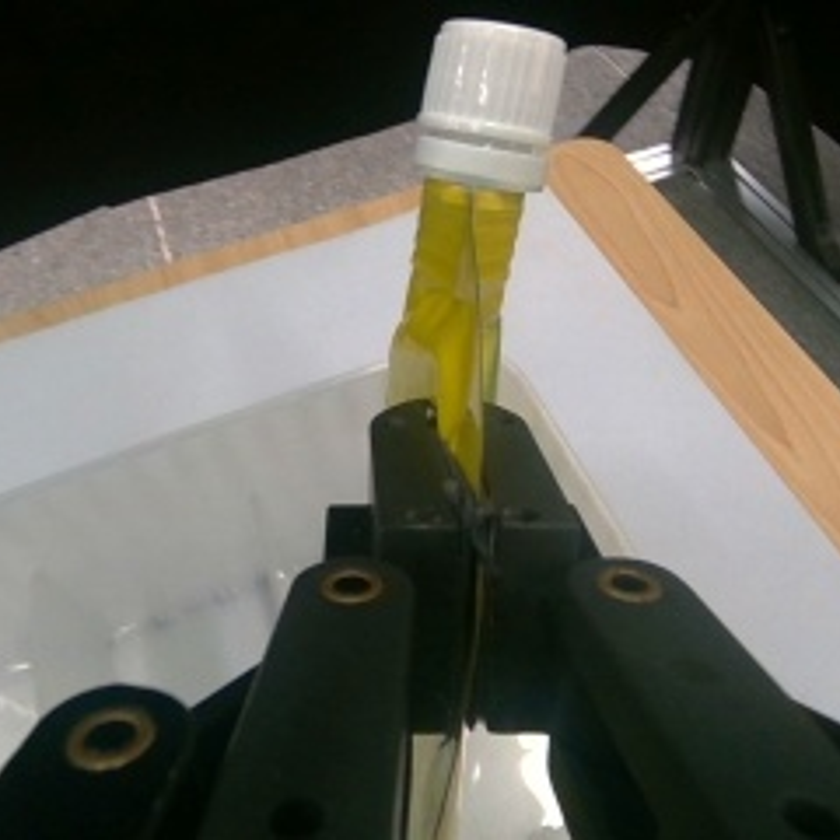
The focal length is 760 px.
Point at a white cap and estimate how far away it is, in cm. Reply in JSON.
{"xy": [495, 82], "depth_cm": 9.9}
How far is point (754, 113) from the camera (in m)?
1.422
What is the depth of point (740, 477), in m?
0.310
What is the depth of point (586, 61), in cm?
149.3
